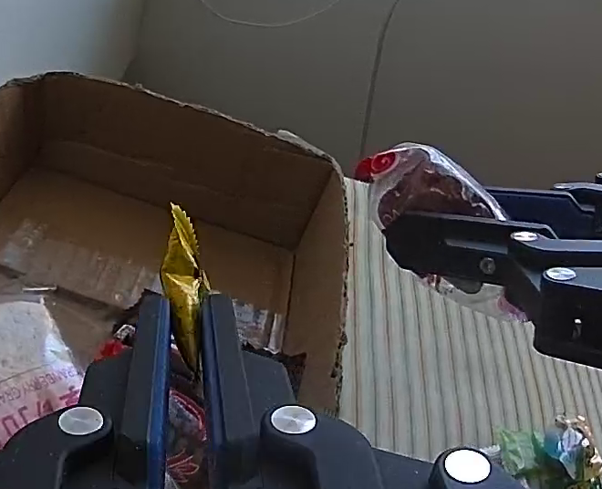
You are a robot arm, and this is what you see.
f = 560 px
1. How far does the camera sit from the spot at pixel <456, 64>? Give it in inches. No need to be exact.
~26 inches
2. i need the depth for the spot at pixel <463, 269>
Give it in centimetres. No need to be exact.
~16 centimetres
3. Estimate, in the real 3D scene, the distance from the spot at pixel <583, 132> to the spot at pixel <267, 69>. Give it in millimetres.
~451 millimetres
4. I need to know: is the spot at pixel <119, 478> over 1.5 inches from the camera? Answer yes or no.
Yes
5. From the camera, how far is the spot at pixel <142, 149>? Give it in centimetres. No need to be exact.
~27 centimetres
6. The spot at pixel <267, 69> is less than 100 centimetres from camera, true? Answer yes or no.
Yes
